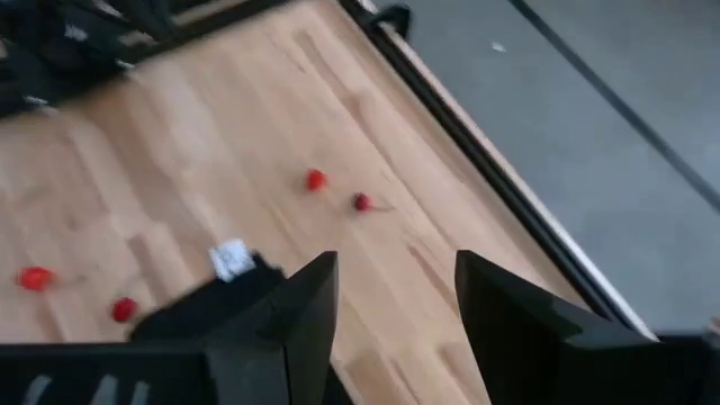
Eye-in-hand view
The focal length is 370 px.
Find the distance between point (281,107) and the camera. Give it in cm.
Looks like 50.3 centimeters.

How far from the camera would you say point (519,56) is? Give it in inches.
That's 68.9 inches.

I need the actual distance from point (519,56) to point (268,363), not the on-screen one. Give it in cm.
About 199.1 centimeters.

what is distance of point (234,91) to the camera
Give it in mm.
505 millimeters.

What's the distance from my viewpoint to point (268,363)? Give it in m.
Depth: 0.052 meters.

